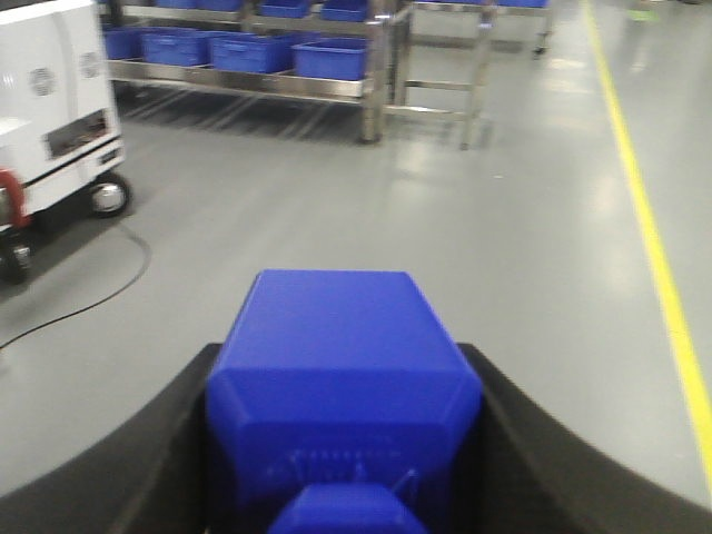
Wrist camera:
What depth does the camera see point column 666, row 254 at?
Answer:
~2.02 meters
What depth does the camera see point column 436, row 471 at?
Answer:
~0.09 meters
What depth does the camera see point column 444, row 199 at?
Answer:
~2.41 meters
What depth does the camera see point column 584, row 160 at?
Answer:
~2.78 meters
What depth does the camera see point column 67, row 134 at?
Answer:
~1.90 meters
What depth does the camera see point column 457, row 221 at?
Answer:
~2.24 meters
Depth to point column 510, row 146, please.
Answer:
~2.95 meters
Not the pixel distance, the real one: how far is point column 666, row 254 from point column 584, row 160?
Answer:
~0.88 meters
